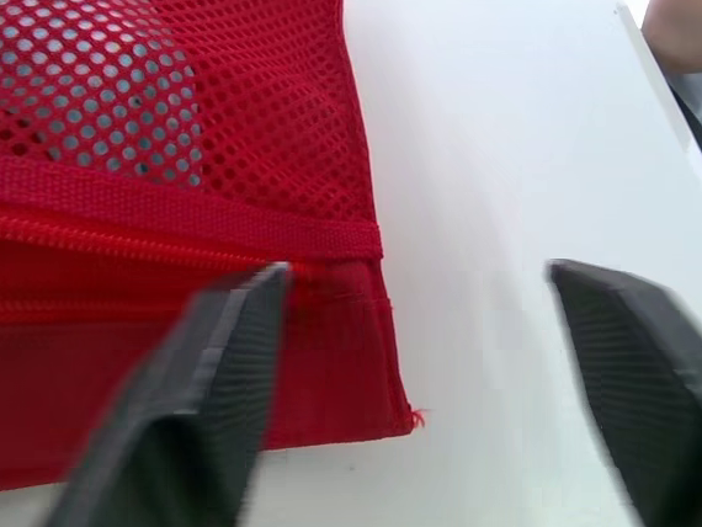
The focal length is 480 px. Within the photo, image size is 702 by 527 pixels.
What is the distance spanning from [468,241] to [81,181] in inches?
4.22

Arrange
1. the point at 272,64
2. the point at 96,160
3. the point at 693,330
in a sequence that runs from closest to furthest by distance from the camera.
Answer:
the point at 693,330, the point at 96,160, the point at 272,64

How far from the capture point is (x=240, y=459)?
0.230 ft

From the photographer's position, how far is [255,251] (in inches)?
4.22

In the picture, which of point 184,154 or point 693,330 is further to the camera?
point 184,154

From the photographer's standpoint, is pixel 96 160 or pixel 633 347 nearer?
pixel 633 347

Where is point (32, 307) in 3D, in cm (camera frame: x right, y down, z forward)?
(-5.9, 0.8, 9.1)

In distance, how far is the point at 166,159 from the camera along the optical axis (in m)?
0.104

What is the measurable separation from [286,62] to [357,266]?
65 millimetres

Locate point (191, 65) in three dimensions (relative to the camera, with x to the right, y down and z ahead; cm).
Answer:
(-3.8, -4.7, 11.4)

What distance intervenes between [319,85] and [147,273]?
0.256 feet

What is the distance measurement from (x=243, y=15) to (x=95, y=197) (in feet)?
0.246

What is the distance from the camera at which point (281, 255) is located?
11.1cm

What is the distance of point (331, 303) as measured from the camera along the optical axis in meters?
0.114

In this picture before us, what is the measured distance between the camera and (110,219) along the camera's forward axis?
9.2cm

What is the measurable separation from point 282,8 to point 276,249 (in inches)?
3.32

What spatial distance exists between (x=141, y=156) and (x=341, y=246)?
49 mm

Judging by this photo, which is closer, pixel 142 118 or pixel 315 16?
pixel 142 118

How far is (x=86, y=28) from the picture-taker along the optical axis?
10.6cm

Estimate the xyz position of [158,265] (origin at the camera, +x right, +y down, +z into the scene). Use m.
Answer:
(-0.039, 0.000, 0.098)

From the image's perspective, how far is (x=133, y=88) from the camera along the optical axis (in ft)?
0.345

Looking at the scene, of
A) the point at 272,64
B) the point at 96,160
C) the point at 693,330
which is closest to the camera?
the point at 693,330

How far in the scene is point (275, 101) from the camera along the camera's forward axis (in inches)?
5.02
